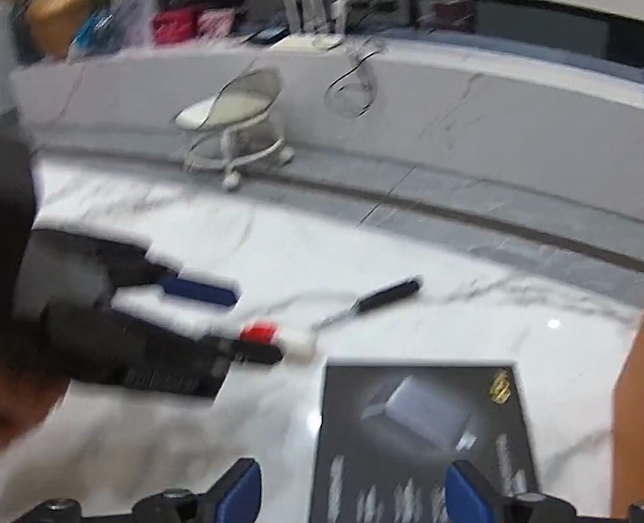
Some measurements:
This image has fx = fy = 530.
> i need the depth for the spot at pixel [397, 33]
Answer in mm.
Looks like 1560 mm.
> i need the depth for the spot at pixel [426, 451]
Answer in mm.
Looks like 223 mm.
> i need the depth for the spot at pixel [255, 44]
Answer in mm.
Looks like 1645 mm.
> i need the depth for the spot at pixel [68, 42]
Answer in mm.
Looks like 2009 mm.
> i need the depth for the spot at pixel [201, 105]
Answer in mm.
Looks like 1526 mm.
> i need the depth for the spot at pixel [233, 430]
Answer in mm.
Looks like 296 mm.
